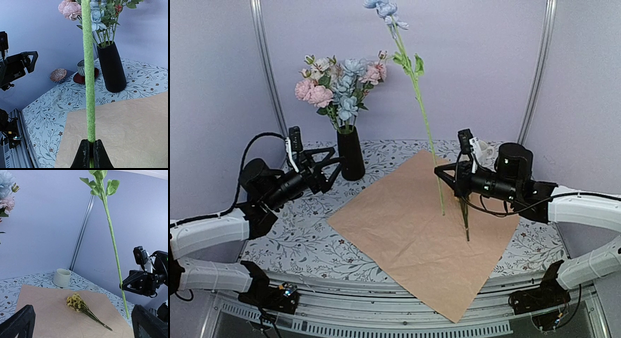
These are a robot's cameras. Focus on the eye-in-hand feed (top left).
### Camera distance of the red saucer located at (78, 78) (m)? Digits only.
0.694

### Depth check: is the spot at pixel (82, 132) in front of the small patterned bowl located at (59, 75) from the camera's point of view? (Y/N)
Y.

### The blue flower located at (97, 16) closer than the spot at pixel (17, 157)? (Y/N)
Y.

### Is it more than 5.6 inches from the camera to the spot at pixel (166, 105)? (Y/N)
Y.

